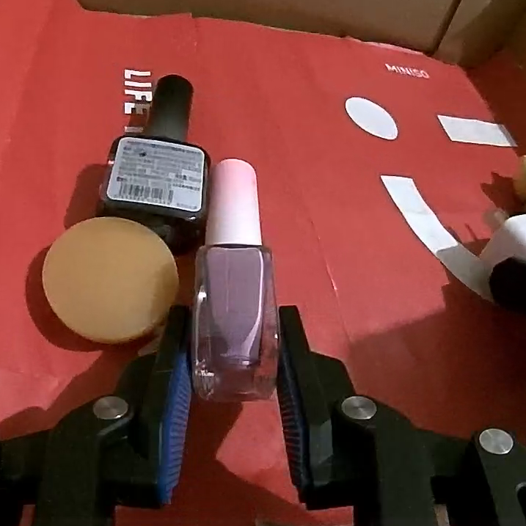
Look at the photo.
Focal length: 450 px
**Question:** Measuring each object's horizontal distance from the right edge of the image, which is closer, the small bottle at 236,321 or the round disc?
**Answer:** the small bottle

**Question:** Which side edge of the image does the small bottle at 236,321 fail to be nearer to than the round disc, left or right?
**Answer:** left

